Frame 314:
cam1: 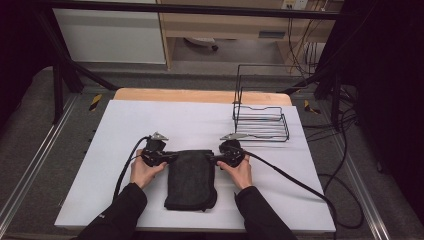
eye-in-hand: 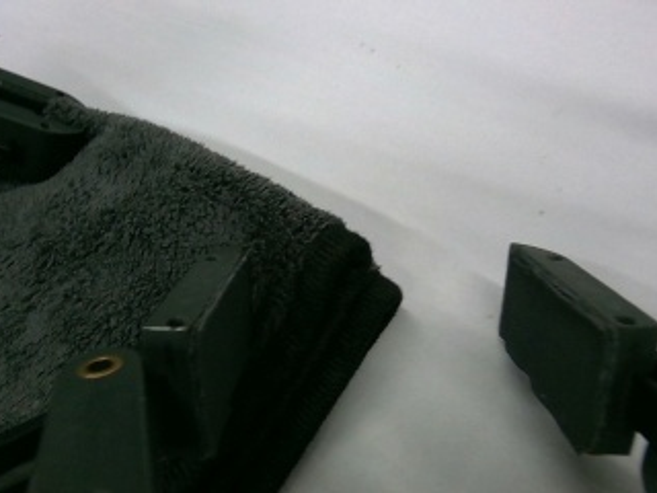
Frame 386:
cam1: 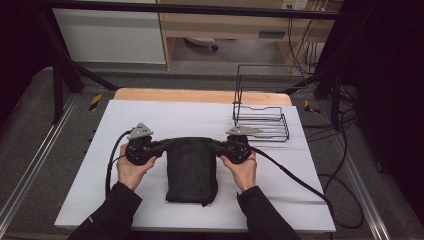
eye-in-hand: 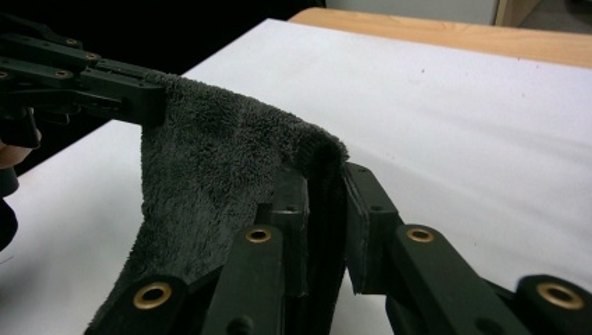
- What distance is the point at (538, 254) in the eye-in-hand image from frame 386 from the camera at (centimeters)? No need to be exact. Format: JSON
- {"result_cm": 18}
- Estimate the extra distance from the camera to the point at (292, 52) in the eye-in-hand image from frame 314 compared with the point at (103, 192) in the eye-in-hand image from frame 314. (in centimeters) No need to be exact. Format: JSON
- {"result_cm": 6}
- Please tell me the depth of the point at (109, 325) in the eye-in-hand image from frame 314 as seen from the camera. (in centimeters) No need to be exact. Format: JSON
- {"result_cm": 10}
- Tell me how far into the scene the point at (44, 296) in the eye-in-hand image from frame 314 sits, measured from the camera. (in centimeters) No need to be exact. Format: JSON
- {"result_cm": 11}
